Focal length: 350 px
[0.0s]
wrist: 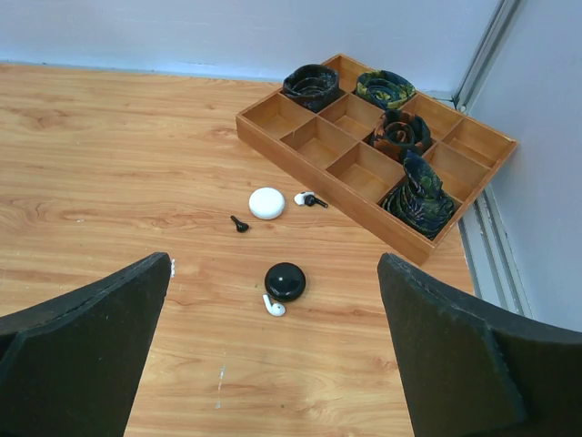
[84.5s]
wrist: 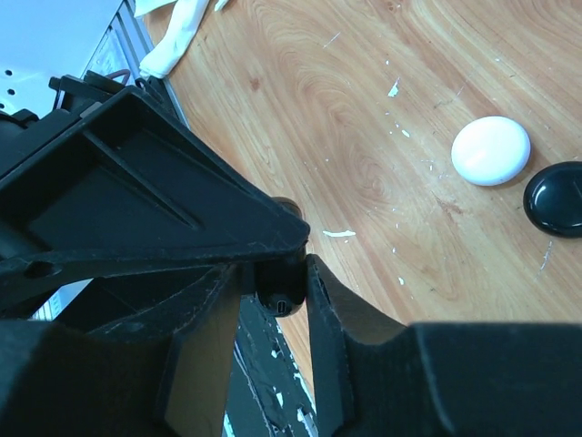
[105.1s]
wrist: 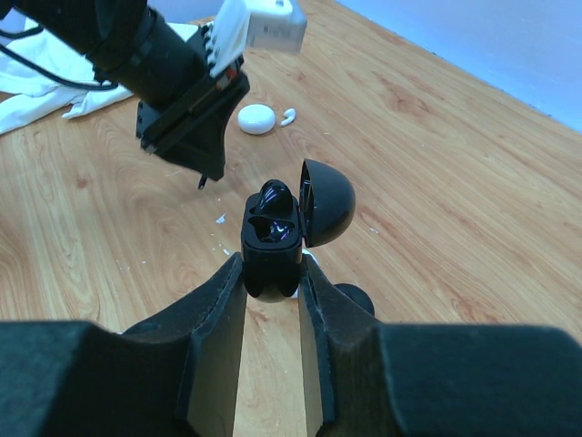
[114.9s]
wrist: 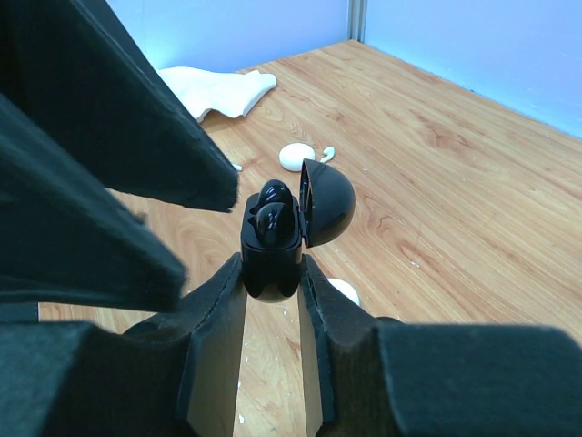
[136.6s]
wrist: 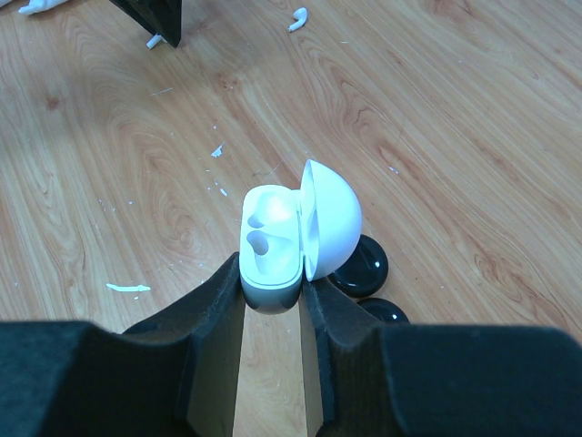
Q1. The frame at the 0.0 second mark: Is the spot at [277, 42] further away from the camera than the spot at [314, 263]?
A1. yes

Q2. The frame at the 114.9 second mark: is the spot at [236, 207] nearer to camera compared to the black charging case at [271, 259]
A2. no

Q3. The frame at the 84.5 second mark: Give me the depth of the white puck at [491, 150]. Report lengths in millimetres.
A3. roughly 245 mm

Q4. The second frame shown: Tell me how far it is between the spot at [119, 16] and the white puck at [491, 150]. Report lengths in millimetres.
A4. roughly 672 mm

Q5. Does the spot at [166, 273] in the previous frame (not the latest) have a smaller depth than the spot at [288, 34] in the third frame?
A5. yes

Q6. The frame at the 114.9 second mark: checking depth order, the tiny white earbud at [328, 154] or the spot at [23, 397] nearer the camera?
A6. the spot at [23, 397]

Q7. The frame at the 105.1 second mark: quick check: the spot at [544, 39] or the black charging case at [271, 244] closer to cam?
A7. the black charging case at [271, 244]

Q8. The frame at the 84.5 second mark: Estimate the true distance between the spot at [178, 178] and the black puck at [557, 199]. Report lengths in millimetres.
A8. roughly 229 mm

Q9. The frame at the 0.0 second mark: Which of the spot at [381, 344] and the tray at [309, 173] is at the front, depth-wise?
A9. the spot at [381, 344]

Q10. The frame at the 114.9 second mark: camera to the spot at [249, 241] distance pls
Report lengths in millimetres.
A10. roughly 112 mm

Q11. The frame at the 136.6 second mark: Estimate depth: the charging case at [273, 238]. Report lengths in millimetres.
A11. roughly 119 mm

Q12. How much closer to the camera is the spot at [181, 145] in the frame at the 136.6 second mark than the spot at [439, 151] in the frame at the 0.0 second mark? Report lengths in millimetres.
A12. 207 mm

